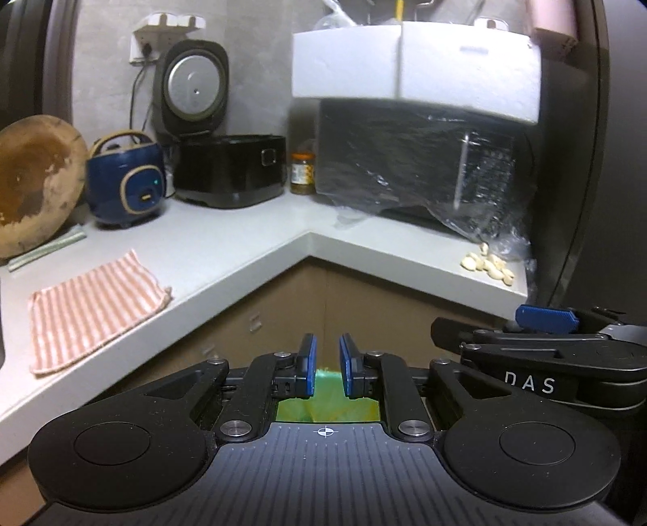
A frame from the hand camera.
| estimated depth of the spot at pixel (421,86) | 47.5 cm |
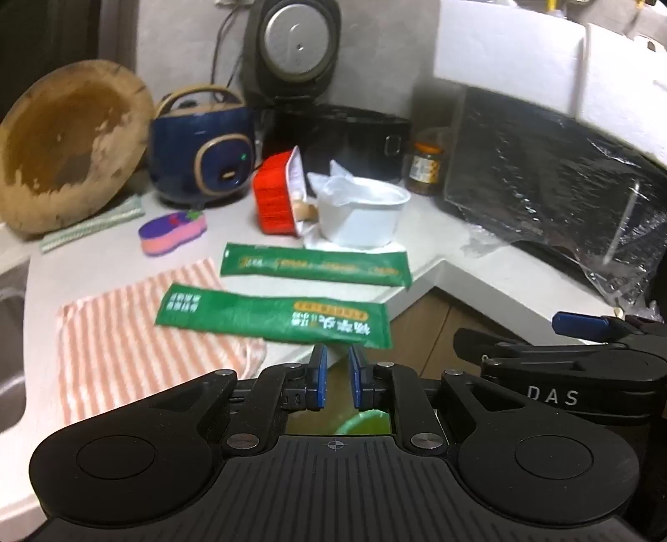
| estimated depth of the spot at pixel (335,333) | 29.7 cm |
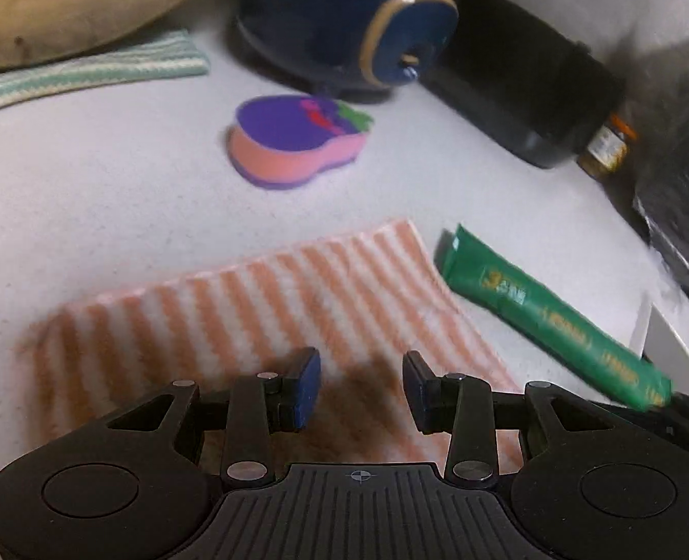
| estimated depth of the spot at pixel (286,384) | 10.7 cm |
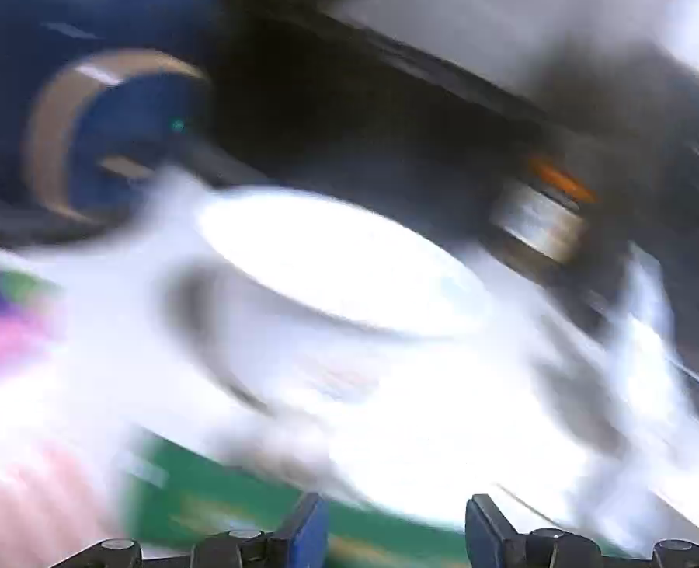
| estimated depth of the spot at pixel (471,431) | 35.2 cm |
